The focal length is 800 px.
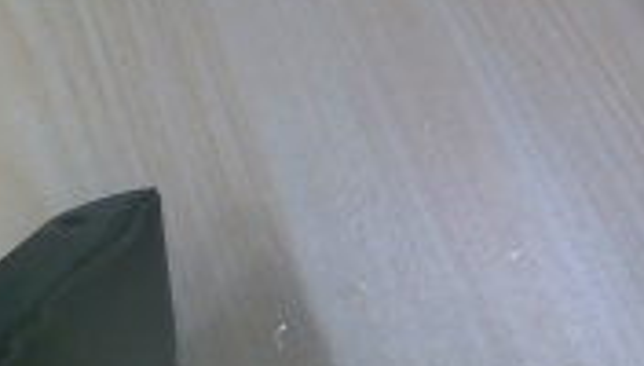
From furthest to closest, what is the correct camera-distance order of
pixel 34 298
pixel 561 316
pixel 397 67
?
pixel 397 67, pixel 561 316, pixel 34 298

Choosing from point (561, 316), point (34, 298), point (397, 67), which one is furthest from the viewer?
point (397, 67)

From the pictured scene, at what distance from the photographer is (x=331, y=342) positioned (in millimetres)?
102

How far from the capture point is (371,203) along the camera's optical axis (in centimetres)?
11.1

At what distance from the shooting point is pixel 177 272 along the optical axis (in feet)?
0.361

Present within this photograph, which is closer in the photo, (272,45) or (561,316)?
(561,316)

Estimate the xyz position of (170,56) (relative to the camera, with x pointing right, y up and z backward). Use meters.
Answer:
(-0.023, 0.020, -0.127)

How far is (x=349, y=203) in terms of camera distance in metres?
0.111

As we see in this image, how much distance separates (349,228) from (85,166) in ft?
0.130

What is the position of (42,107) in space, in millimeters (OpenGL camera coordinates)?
(-41, 11, -126)

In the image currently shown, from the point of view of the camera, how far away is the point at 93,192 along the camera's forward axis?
118mm

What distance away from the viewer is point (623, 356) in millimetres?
96

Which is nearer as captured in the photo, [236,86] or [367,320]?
[367,320]

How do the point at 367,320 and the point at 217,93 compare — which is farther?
the point at 217,93

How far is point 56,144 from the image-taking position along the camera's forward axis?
0.122 m

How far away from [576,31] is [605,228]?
34 mm

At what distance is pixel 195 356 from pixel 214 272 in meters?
0.011

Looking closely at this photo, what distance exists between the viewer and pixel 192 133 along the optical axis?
0.120 metres

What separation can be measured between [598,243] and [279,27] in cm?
6.0

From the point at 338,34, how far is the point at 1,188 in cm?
5.4

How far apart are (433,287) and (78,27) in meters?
0.071

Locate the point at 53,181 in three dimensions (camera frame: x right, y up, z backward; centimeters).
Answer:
(-3.7, 0.0, -12.0)

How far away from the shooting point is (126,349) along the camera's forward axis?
0.078 m
